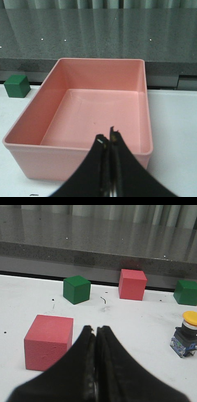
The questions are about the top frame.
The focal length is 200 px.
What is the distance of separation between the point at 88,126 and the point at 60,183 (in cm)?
14.8

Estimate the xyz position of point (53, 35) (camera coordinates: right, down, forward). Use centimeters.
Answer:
(-16.1, -22.7, 73.7)

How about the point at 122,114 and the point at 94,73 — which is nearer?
the point at 122,114

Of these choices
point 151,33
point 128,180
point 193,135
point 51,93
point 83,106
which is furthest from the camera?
point 151,33

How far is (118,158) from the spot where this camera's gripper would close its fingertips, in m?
0.032

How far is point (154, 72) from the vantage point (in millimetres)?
581

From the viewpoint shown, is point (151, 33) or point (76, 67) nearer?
point (76, 67)

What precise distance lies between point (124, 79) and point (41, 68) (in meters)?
0.254

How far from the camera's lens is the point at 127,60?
1.787ft

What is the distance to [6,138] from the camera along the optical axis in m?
0.343

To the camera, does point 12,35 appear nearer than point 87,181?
No

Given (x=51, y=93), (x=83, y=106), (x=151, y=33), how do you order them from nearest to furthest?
(x=51, y=93)
(x=83, y=106)
(x=151, y=33)

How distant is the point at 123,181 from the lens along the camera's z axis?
7.0cm

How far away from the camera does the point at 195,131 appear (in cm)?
46.4

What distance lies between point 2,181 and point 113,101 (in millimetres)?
318

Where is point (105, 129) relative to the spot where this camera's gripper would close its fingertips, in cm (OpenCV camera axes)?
(1.1, 4.5, 36.0)

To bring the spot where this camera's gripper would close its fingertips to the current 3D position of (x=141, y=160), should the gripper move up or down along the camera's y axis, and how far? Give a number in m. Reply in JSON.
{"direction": "down", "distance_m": 0.065}

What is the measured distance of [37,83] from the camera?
667mm

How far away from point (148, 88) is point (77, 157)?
1.227ft

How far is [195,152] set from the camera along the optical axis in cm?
41.8

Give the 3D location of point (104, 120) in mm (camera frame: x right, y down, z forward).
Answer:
(16, 55, 503)

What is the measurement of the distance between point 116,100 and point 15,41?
0.417 m

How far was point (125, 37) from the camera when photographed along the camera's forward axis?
0.713m

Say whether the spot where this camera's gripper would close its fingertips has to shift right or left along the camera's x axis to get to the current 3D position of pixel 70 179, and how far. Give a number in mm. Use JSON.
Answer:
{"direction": "left", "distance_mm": 17}

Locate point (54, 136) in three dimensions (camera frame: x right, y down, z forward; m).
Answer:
(-0.100, 0.087, 0.470)

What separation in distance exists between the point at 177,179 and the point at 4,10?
3.532 ft

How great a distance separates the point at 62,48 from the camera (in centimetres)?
64.8
